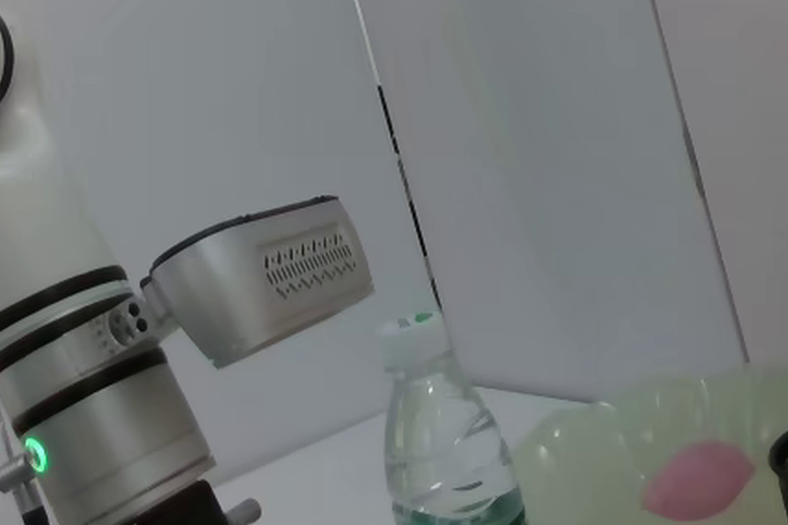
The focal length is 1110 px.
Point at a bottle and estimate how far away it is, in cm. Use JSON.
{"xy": [448, 463], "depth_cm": 50.5}
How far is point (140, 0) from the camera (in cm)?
98.2
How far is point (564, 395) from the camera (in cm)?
95.8
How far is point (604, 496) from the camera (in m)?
0.672
